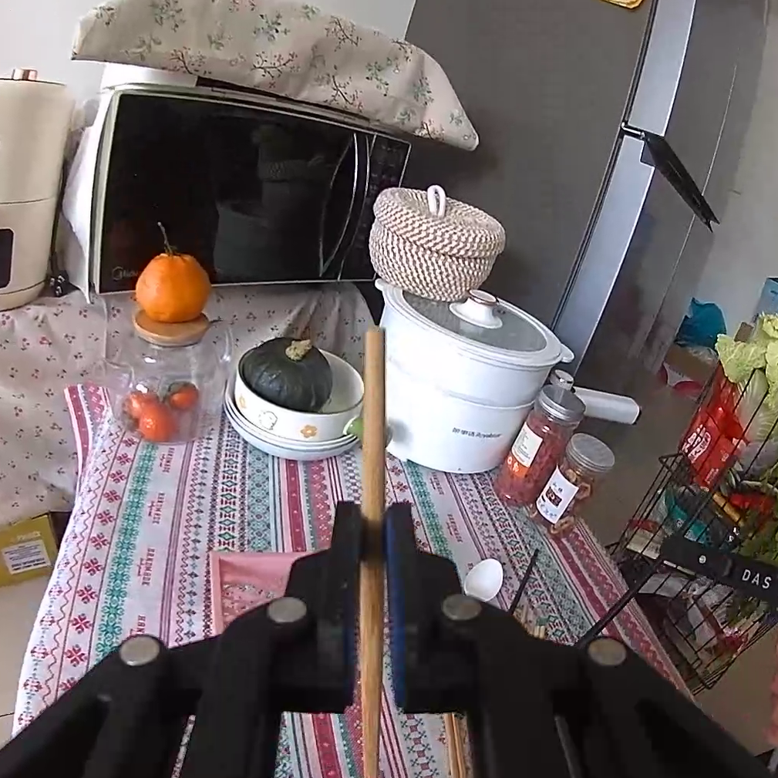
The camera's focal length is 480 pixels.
1. What distance separates the chopstick near column 373, row 679 from the camera, in cm? Format: JSON
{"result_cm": 12.7}
2. What distance separates the basket near column 437, row 247 from the camera, in cm? Format: JSON
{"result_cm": 50.0}
3. What distance separates the squash near column 287, row 373 from the camera, in cm? Format: JSON
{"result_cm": 49.0}
4. The basket near column 437, row 247: how wide, in cm? Format: JSON
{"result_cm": 15.5}
5. How wide is the squash near column 287, row 373, so I know how far to open the claw, in cm? Format: JSON
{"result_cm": 10.3}
